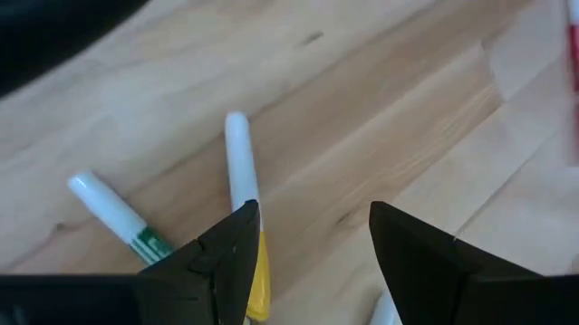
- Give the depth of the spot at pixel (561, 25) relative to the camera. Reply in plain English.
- It's about 20.9 cm away.
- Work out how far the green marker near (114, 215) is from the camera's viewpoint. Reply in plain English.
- The camera is 10.7 cm from the green marker near (114, 215).
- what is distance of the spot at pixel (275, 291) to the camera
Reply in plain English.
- Its depth is about 13.4 cm.
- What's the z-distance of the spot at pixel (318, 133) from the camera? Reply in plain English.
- 14.3 cm, roughly.
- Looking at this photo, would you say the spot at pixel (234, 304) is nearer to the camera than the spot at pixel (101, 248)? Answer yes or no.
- Yes.
